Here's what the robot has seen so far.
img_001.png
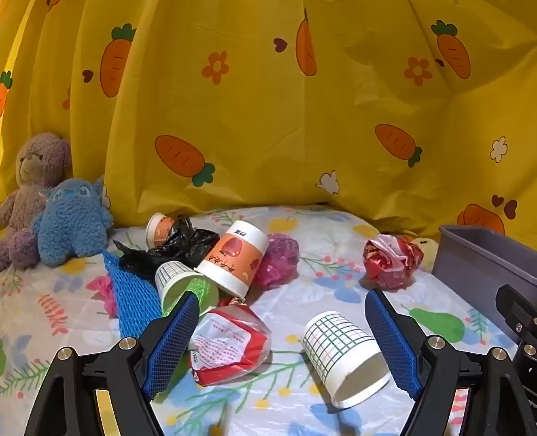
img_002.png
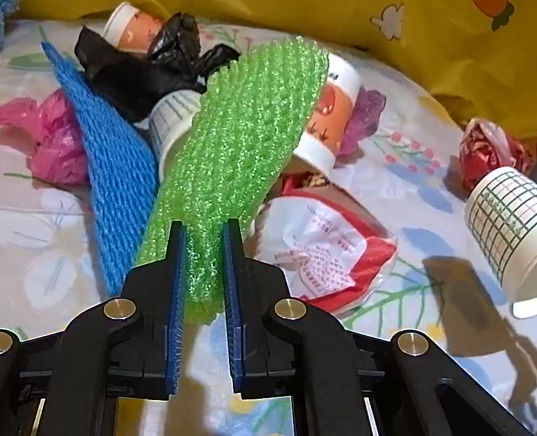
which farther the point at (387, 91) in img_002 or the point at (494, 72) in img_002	The point at (494, 72) in img_002.
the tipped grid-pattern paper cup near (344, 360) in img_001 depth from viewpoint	6 inches.
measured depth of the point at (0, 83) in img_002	11 inches.
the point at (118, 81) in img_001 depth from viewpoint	17 inches.
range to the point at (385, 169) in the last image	14 inches.
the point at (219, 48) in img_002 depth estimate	12 inches.
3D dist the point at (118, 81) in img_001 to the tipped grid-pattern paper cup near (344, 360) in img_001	25 inches.
